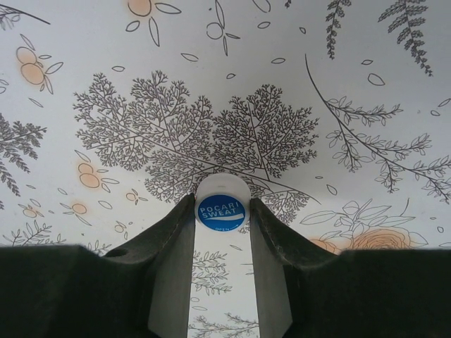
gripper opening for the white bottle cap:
1.1 inches.
